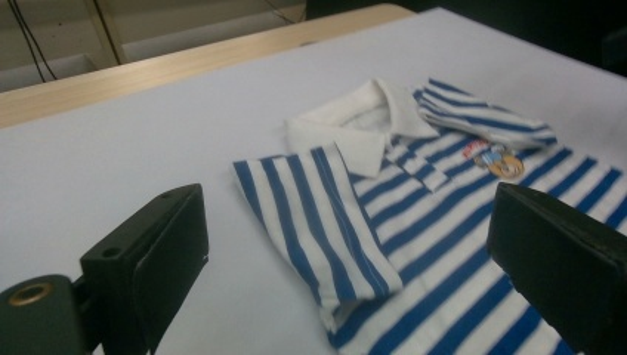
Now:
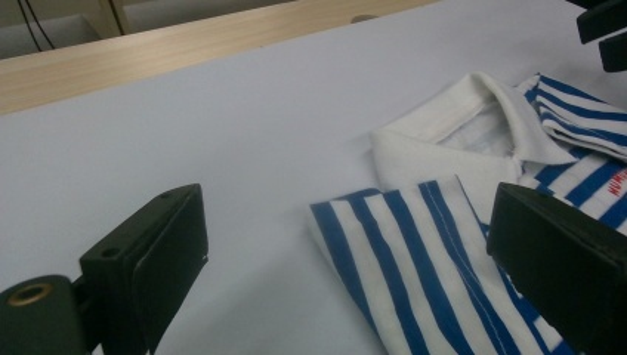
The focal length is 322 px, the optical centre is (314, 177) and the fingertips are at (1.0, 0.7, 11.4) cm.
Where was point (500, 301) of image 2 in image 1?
[354, 216]
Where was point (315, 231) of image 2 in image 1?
[234, 177]
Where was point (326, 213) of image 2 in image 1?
[242, 166]
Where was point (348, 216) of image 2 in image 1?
[257, 168]
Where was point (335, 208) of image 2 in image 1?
[249, 163]
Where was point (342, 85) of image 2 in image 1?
[277, 90]
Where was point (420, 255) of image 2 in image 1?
[305, 191]
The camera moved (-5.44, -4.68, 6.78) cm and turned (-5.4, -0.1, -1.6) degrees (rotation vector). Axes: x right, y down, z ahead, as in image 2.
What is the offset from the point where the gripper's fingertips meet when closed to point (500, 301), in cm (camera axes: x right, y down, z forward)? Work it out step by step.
Match in image 1: (354, 216)
Lens distortion: small
Without the rotation = (354, 216) rotated by (5.4, 0.1, 1.6) degrees = (354, 187)
Shift in x = 354 - 500 = -146 px
Pixels from centre = 354 - 314 = 40 px
Depth = (focal length * move right - pixels from centre * move ahead) / shift = (322 * (-5.44) - 40 * 6.78) / (-146) = (-1751.68 - 271.2) / (-146) = -2022.88 / (-146) = 13.9 cm
Right of the camera: about 8.2 cm
Down from the camera: about 5.4 cm
From the fingertips = (right, down, depth) - fingertips = (8.2, 5.4, 13.9) - (1.0, 0.7, 11.4) = (7.2, 4.7, 2.5) cm
Is that point where the fingertips would close? no
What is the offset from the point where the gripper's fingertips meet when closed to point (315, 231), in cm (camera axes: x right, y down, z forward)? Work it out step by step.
Match in image 1: (234, 177)
Lens distortion: small
Without the rotation = (234, 177) rotated by (5.4, 0.1, 1.6) degrees = (235, 144)
Shift in y = 144 - 231 = -87 px
Pixels from centre = 144 - 177 = -33 px
Depth = (focal length * move down - pixels from centre * move ahead) / shift = (322 * (-4.68) - (-33) * 6.78) / (-87) = (-1506.96 - (-223.74)) / (-87) = -1283.22 / (-87) = 14.7 cm
Right of the camera = (x - centre x) * depth / focal length = (315 - 314) * 14.7 / 322 = 0.0 cm
Down from the camera = (y - centre y) * depth / focal length = (231 - 177) * 14.7 / 322 = 2.5 cm
From the fingertips = (right, down, depth) - fingertips = (0.0, 2.5, 14.7) - (1.0, 0.7, 11.4) = (-1.0, 1.8, 3.3) cm
Is that point where the fingertips would close? no
